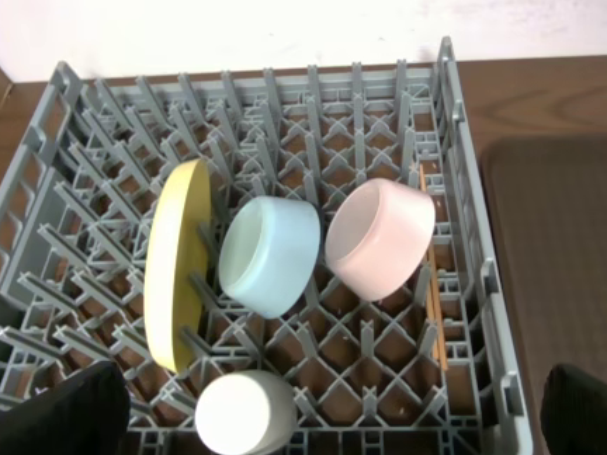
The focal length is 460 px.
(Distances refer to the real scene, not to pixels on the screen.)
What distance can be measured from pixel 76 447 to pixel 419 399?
37.9 centimetres

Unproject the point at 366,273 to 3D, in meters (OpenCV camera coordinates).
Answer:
(0.054, 0.039, 0.392)

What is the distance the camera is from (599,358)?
415 mm

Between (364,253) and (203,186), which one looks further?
(203,186)

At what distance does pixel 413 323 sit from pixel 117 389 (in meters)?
0.391

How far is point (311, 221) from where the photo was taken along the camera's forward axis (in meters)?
0.410

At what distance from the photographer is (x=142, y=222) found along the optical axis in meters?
0.543

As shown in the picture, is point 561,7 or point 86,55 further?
point 86,55

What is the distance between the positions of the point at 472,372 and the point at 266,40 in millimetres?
503

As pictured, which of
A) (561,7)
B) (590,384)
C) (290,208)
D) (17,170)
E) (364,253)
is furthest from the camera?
(561,7)

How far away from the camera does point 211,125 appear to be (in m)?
0.621

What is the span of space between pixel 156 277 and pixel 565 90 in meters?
0.570

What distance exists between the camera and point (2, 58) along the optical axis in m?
0.705

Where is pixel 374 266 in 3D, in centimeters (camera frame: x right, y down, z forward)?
(6.1, 3.3, 38.7)

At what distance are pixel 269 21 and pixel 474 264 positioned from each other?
0.424 metres

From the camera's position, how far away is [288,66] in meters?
0.674

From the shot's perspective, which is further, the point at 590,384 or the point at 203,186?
the point at 203,186

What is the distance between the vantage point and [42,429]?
2.80 inches

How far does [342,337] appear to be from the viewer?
45.6 centimetres

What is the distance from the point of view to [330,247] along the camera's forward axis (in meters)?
0.434

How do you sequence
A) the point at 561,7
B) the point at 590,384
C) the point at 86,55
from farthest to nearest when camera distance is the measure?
the point at 86,55 → the point at 561,7 → the point at 590,384

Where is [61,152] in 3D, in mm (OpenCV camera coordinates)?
(-294, -91, 569)

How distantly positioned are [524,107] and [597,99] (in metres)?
0.097
